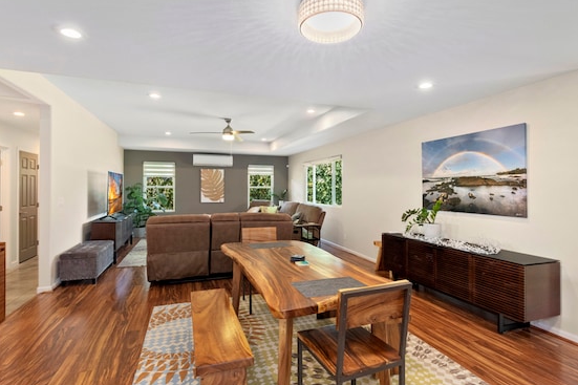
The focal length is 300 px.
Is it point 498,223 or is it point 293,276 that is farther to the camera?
point 498,223

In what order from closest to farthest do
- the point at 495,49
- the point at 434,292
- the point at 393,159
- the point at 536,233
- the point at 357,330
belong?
1. the point at 357,330
2. the point at 495,49
3. the point at 536,233
4. the point at 434,292
5. the point at 393,159

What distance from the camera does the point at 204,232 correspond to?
425 centimetres

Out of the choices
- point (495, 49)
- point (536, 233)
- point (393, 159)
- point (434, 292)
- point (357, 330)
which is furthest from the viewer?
point (393, 159)

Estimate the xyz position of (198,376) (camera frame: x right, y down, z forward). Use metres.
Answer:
(-0.44, 0.90, 1.45)

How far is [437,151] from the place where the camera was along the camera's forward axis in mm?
4091

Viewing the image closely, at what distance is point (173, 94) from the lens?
4.37m

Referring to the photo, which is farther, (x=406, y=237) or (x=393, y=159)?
(x=393, y=159)

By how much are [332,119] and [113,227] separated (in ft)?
13.8

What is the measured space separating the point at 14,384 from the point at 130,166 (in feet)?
23.6

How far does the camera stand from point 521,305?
2.64m

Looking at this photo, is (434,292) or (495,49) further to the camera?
(434,292)

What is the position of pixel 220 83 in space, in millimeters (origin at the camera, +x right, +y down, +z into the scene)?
(-692, -1098, 3086)

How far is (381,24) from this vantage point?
2001 millimetres

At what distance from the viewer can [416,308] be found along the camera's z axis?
3.34m

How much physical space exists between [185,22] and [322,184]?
6.01 meters

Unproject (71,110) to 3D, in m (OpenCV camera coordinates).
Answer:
(-3.19, -1.20, 4.43)

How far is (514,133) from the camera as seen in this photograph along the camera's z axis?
3182 mm

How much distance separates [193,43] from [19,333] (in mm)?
2960

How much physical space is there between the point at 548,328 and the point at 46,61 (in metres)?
5.07

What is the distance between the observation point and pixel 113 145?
23.0ft

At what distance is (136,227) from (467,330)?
778cm

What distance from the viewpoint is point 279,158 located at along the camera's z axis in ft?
32.0
